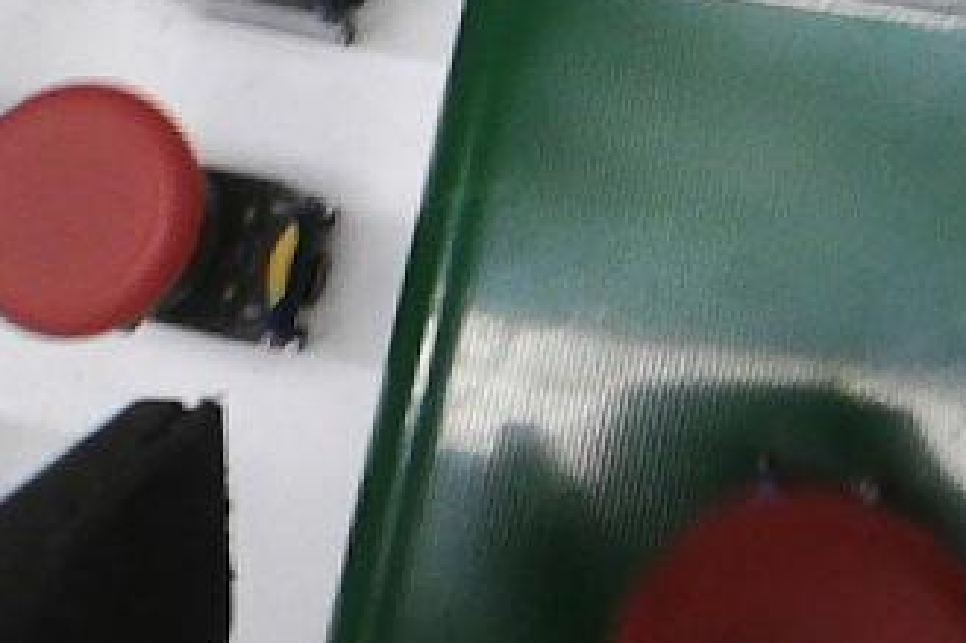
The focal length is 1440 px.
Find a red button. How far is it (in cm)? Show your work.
Pixel: (80, 204)
Endpoints: (79, 86), (79, 333)
Span in the image = 333 − 86 = 247 px
Actual span ≈ 3.7 cm
Depth = focal length × actual span ÷ span in the image = 1440 × 3.7 ÷ 247 = 21.6 cm
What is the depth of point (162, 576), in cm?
10.3
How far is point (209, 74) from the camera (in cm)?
29.5
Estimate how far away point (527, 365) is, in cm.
20.8
